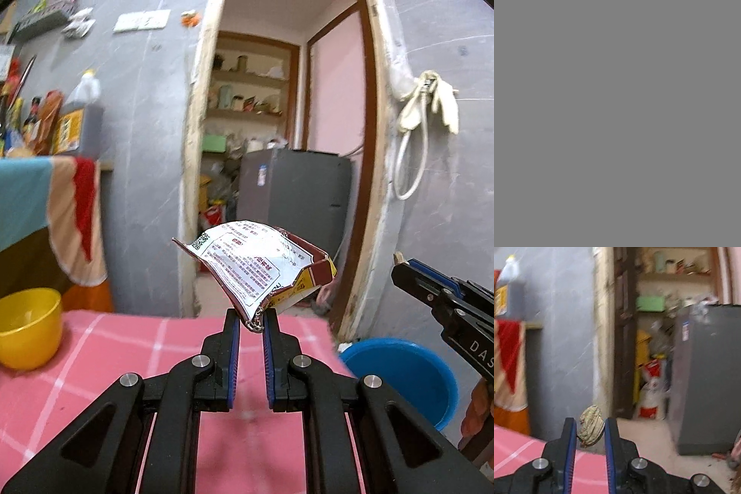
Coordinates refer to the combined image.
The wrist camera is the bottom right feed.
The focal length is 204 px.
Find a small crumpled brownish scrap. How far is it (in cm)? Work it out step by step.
Pixel: (592, 425)
Edge pixels: (588, 446), (593, 405)
Apparent span = sqrt((593 - 588)^2 + (446 - 405)^2) = 41 px
Actual span: about 2.6 cm
Distance = focal length * actual span / apparent span = 204 * 2.6 / 41 = 12.9 cm
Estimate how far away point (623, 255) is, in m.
1.330
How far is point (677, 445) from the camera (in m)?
1.037
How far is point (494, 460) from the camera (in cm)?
31.3
